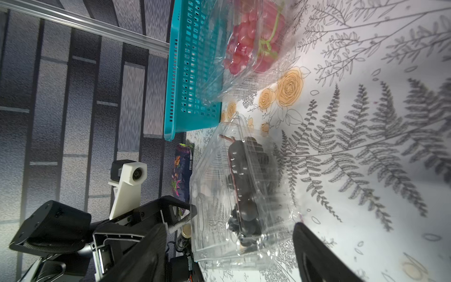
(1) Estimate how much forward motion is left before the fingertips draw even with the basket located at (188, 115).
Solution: 237 mm.
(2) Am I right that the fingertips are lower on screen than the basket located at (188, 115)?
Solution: Yes.
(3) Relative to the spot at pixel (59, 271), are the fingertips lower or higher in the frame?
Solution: Higher.
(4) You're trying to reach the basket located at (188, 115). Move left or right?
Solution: Left.
